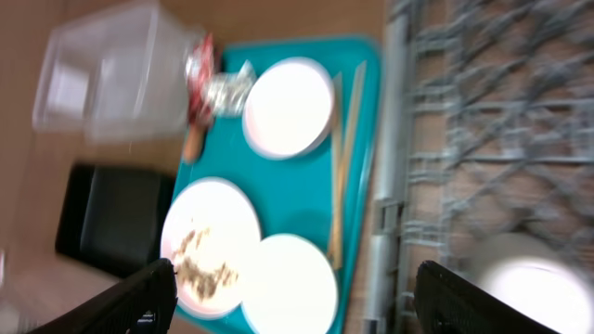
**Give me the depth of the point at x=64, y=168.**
From the viewpoint of this photo, the point at x=64, y=168 is 27.0 inches away.

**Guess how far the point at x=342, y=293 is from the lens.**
The picture puts the point at x=342, y=293 at a depth of 13.3 inches.

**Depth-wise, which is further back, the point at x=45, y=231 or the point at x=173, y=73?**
When the point at x=45, y=231 and the point at x=173, y=73 are compared by camera distance, the farther is the point at x=45, y=231.

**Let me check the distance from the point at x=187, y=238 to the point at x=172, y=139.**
The 3D distance between the point at x=187, y=238 and the point at x=172, y=139 comes to 7.1 inches.

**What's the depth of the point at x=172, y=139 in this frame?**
In this image, the depth of the point at x=172, y=139 is roughly 20.8 inches.

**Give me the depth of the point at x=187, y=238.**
Along the camera's viewing axis, the point at x=187, y=238 is 18.2 inches out.

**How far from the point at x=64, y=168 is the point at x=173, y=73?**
The direct distance between the point at x=173, y=73 and the point at x=64, y=168 works out to 16.7 inches.

